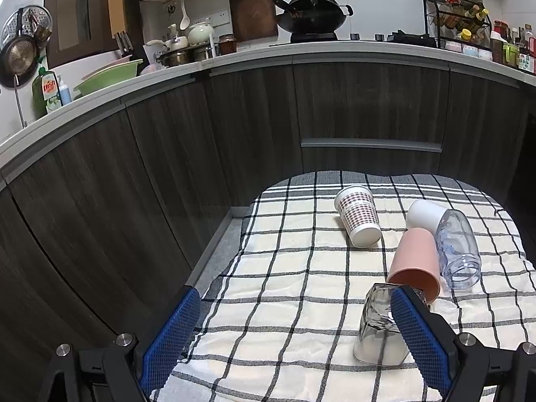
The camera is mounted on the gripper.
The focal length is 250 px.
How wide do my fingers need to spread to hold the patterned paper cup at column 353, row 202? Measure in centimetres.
That'd be about 6.0 centimetres.
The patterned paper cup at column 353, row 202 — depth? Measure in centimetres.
The patterned paper cup at column 353, row 202 sits about 41.5 centimetres away.
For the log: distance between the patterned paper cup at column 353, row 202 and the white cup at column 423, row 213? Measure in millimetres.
Around 123 millimetres, point to point.
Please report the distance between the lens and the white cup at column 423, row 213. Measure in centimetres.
The depth is 37.9 centimetres.
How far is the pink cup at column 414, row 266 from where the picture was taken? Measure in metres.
It's roughly 0.275 metres from the lens.
